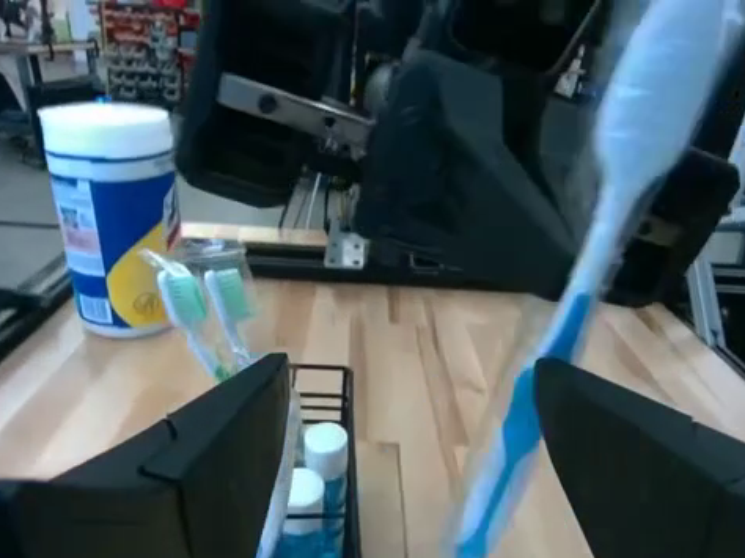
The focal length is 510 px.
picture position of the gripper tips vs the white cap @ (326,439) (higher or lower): higher
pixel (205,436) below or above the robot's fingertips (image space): below
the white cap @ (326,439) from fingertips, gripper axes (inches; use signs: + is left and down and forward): (1.5, 6.2, 7.6)
